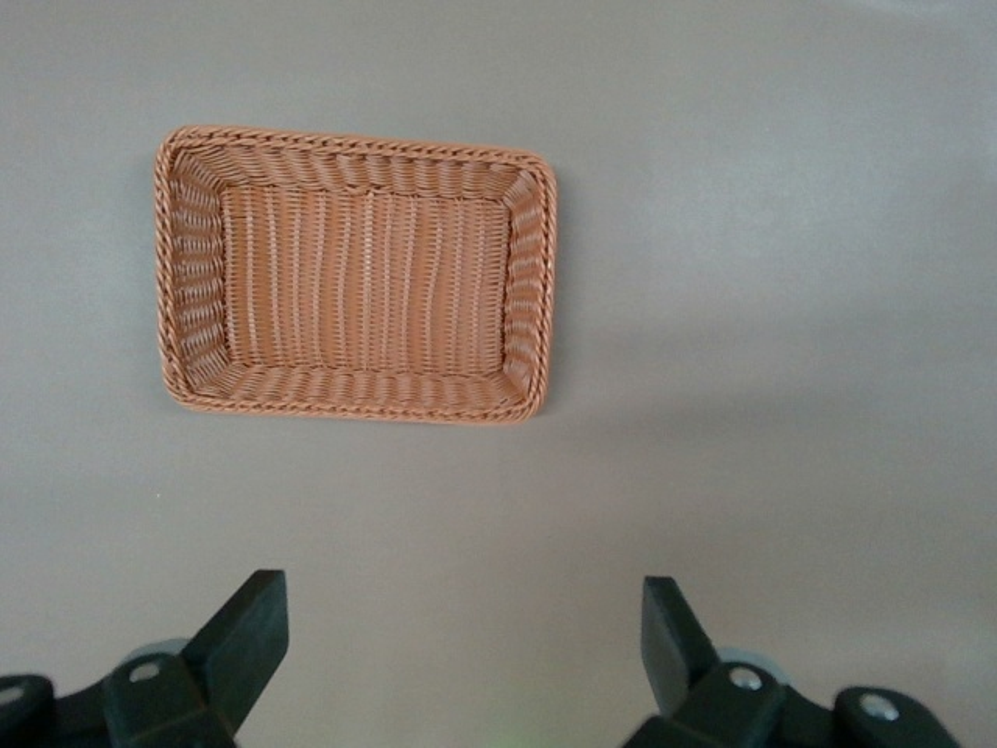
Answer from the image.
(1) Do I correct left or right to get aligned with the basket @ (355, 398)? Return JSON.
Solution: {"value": "left"}
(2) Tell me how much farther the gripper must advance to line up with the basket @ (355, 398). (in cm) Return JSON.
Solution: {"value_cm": 40.8}
